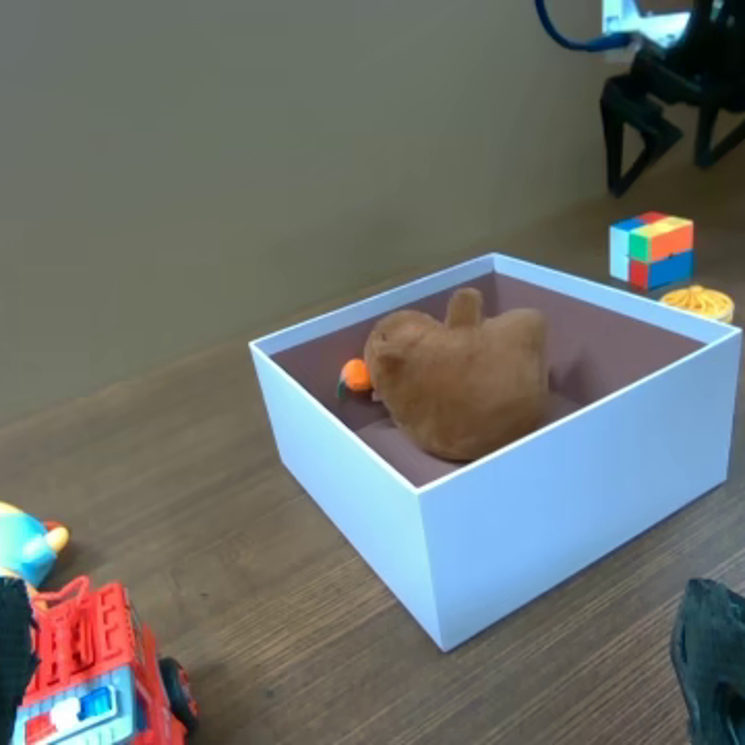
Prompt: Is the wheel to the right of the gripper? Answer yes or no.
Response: No

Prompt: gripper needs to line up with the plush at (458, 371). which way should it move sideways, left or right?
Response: right

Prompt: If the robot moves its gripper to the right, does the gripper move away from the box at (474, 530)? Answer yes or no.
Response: No

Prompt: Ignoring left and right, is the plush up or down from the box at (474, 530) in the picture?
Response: up

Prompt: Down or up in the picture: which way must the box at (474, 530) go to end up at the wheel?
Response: down

